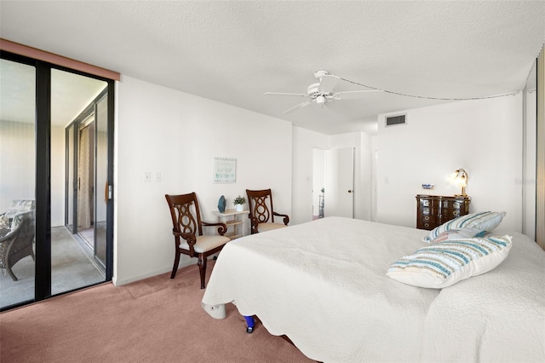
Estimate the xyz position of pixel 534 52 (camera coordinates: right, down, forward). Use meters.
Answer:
(2.40, -1.18, 2.16)

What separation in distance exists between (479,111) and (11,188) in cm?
573

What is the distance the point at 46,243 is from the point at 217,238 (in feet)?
5.56

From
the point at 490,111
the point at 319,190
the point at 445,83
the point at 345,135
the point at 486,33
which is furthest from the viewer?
the point at 319,190

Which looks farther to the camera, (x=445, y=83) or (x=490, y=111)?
(x=490, y=111)

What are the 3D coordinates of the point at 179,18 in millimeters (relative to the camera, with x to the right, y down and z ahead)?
(-690, -1207, 1746)

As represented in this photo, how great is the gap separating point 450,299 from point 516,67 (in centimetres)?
287

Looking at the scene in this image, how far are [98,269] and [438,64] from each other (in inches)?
175

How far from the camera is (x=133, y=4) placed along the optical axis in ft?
5.31

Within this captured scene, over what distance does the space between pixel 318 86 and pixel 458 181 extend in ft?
9.11

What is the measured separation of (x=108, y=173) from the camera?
9.03 feet

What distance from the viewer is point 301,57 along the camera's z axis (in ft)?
7.40

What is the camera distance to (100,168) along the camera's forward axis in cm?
289

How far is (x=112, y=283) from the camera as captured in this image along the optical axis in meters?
2.75

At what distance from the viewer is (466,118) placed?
356 centimetres

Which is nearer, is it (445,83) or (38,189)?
(38,189)

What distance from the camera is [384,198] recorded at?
4.36 meters

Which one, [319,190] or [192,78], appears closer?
[192,78]

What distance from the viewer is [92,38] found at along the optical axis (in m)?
2.02

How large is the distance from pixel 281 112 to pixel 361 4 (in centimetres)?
268

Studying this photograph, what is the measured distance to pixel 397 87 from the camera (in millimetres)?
3027

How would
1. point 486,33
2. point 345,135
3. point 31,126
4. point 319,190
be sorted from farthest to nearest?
point 319,190
point 345,135
point 31,126
point 486,33

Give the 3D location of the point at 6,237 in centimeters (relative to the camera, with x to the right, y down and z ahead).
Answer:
(-251, 53, 223)
